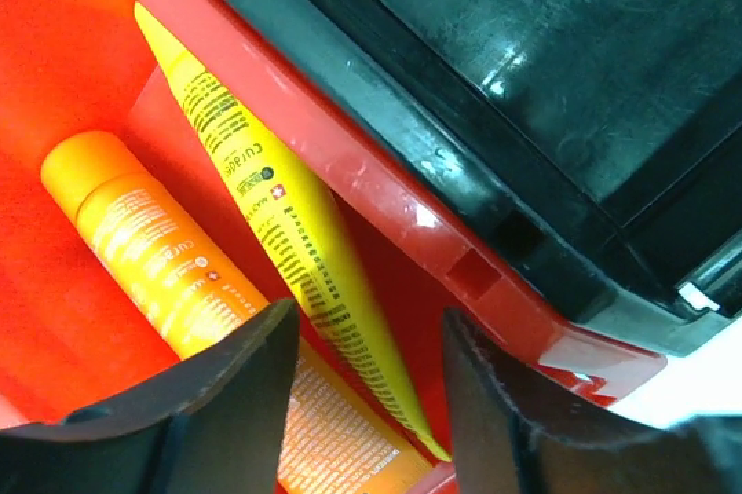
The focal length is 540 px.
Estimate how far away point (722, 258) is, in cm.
10.8
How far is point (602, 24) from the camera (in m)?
0.14
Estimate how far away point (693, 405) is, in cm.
16.3
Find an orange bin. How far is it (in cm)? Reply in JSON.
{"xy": [53, 62], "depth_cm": 14.5}
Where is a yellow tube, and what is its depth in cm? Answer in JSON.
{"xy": [288, 207], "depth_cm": 13.8}
